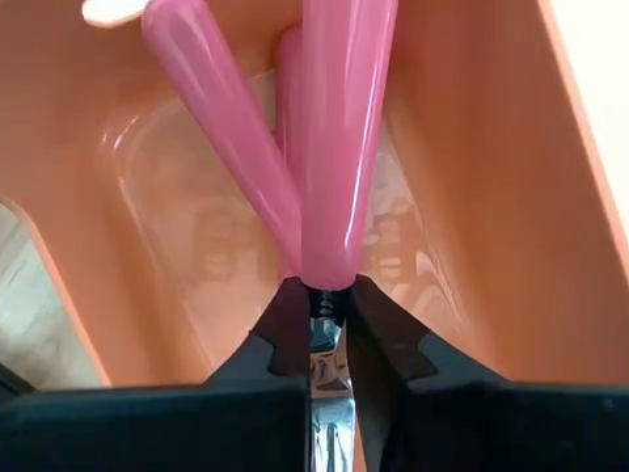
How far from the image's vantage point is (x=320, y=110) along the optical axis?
0.301 feet

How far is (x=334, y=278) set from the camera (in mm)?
99

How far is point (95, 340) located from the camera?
0.127m

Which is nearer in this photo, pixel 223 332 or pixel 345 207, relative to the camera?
pixel 345 207

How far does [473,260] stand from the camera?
16.8cm

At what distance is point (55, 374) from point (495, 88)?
199 mm

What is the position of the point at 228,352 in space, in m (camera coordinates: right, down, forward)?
(-0.037, 0.049, 0.178)

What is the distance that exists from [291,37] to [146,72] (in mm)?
53

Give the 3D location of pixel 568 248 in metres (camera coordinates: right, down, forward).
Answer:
(0.064, 0.003, 0.113)

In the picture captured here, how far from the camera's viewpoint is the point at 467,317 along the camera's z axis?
17.9 centimetres

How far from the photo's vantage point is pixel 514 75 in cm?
10.7

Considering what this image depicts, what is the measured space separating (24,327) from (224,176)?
110 mm

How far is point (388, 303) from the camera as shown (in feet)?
0.296

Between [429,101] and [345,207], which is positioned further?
[429,101]

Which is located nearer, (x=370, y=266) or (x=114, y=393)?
(x=114, y=393)

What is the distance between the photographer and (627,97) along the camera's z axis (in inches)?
6.89
